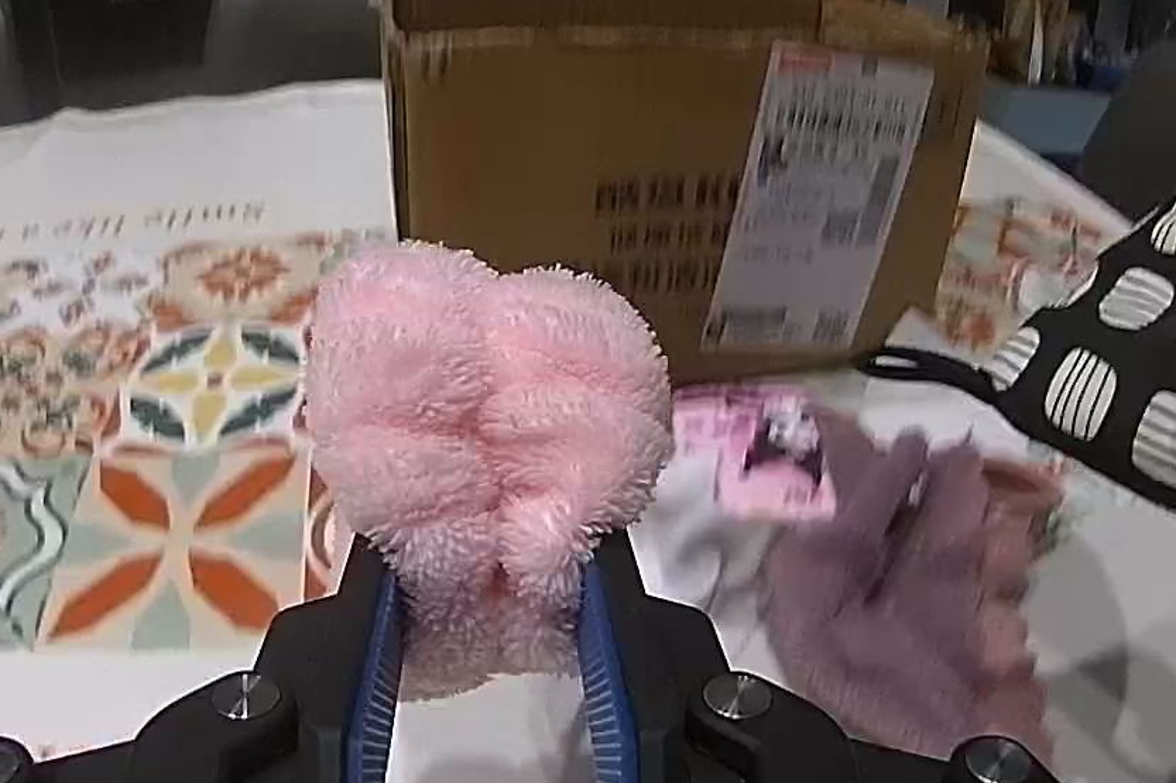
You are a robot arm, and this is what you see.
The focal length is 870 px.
1. Which is nearer in depth, the box or the purple-pink cloth at pixel (486,422)? Return JSON.
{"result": "purple-pink cloth"}
2. How much jaw opening does the purple-pink cloth at pixel (486,422) require (millimeters)? Return JSON.
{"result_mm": 47}
